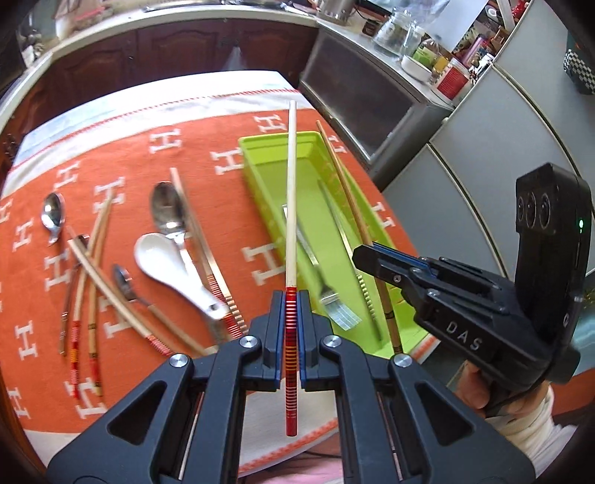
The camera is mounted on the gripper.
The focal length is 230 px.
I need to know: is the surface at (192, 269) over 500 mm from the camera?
no
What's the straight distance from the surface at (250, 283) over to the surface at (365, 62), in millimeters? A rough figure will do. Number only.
812
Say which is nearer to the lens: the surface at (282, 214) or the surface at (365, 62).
surface at (282, 214)
